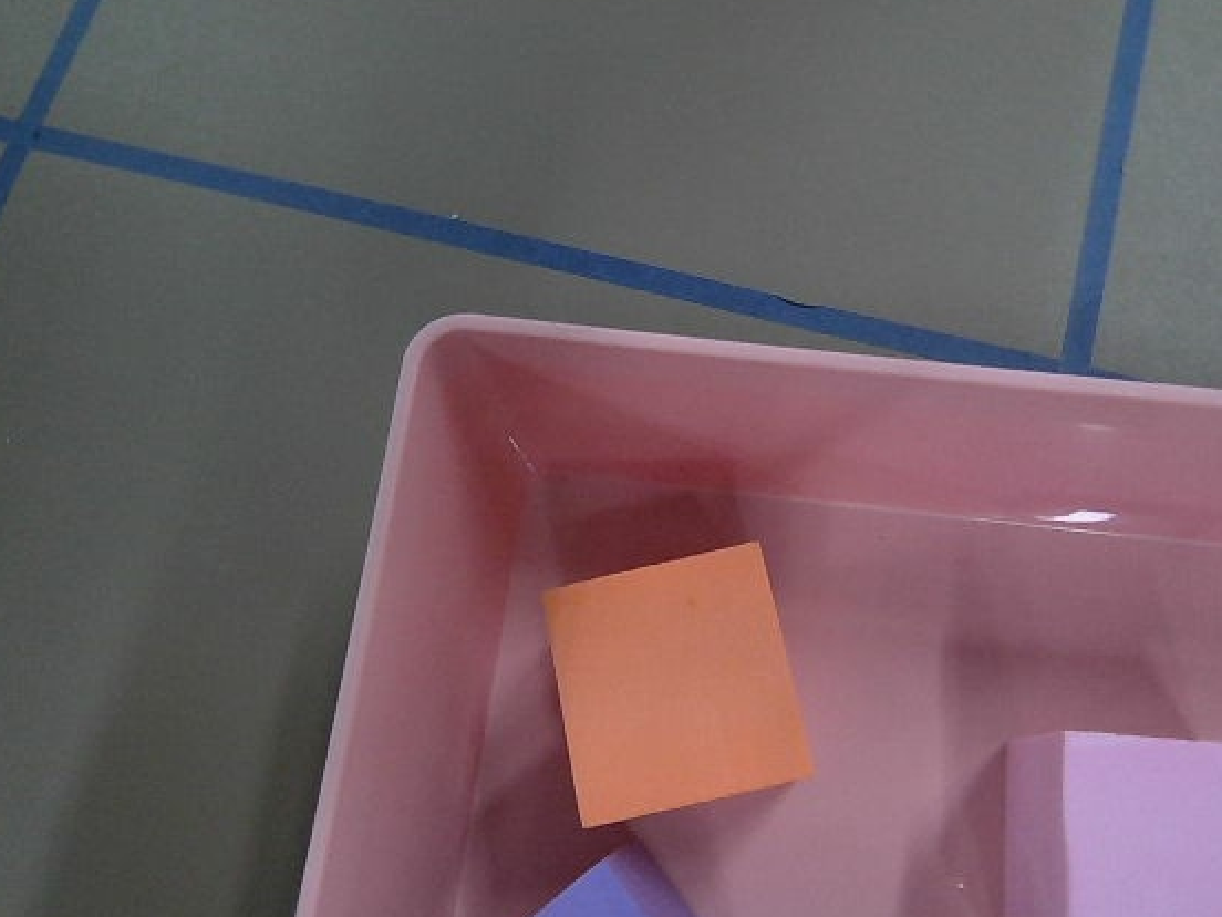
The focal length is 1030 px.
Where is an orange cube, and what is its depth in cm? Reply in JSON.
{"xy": [682, 714], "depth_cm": 27.1}
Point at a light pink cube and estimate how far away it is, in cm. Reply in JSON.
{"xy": [1158, 853], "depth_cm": 25.5}
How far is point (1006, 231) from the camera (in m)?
0.362
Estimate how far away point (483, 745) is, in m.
0.332
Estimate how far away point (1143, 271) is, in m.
0.355
